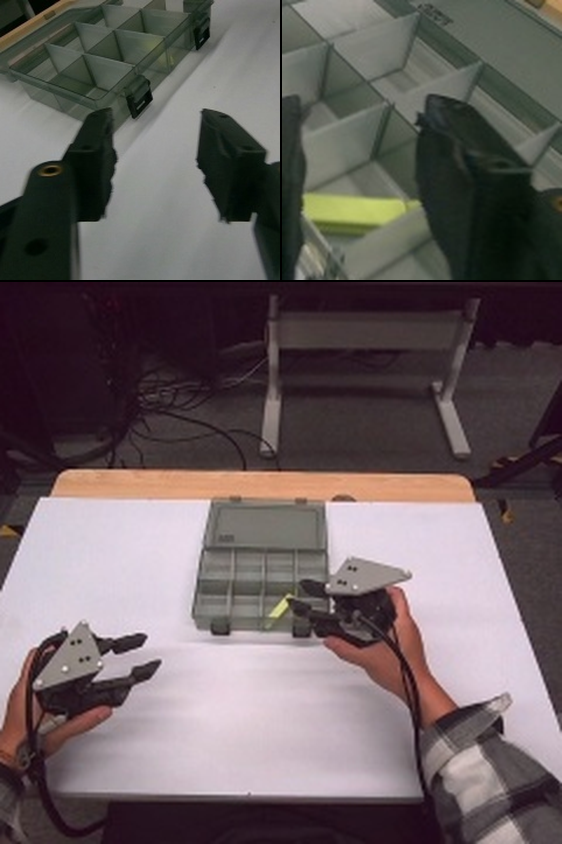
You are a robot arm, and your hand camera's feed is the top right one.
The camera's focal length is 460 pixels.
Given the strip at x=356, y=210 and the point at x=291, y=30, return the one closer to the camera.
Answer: the strip at x=356, y=210
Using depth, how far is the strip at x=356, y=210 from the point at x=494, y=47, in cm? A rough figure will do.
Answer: 17 centimeters
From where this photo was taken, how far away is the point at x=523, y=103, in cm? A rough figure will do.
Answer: 23 centimeters
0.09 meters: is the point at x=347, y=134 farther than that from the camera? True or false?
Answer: true
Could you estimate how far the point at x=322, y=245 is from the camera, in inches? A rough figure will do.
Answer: 6 inches
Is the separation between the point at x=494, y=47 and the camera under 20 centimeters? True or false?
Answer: false
